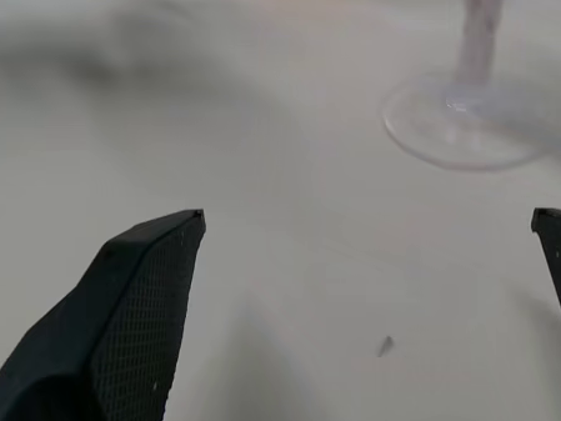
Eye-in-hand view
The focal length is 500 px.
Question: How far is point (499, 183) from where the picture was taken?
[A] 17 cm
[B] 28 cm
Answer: [A]

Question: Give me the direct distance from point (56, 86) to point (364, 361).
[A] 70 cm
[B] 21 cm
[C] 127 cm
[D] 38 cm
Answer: [B]

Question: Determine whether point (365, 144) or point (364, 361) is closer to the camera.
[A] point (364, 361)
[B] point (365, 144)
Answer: [A]

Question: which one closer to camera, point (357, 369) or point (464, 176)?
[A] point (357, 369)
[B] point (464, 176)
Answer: [A]

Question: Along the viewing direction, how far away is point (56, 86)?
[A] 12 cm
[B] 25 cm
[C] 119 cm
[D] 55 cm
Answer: [B]

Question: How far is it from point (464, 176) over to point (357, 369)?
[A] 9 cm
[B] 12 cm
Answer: [A]

